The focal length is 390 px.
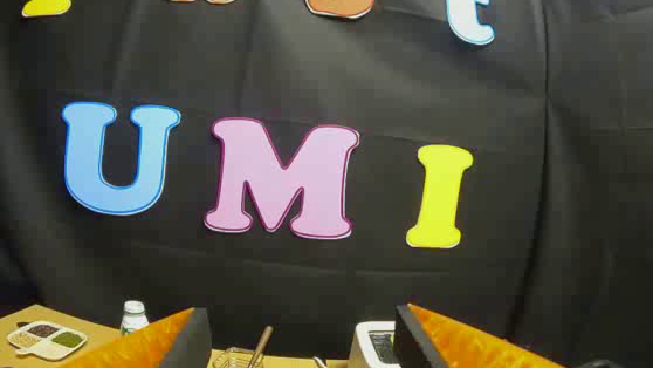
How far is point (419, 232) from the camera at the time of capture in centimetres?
101.0

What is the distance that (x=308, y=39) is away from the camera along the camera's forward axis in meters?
0.985

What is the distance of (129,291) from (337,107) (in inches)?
32.07

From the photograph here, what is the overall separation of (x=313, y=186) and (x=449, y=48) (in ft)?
2.106

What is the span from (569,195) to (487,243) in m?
0.315

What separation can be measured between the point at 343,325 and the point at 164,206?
0.600 meters

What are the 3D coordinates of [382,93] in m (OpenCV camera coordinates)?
(0.157, -0.283, 1.007)

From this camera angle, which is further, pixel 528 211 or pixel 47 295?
pixel 528 211

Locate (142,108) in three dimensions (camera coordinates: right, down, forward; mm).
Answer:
(-492, -220, 896)

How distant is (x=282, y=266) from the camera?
95.4cm

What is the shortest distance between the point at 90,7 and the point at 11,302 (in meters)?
1.024

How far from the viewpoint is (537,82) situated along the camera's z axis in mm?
1093

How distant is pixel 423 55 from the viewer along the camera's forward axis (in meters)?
1.034

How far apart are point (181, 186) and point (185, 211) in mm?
73

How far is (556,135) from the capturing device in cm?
106.9

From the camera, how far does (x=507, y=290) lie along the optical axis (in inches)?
41.64

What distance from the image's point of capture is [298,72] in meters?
0.975

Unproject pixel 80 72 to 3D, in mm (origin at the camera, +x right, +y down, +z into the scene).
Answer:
(-684, -336, 834)

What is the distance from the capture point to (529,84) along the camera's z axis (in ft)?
3.564

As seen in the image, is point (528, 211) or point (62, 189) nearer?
point (62, 189)

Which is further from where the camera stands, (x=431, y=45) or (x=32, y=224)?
(x=431, y=45)
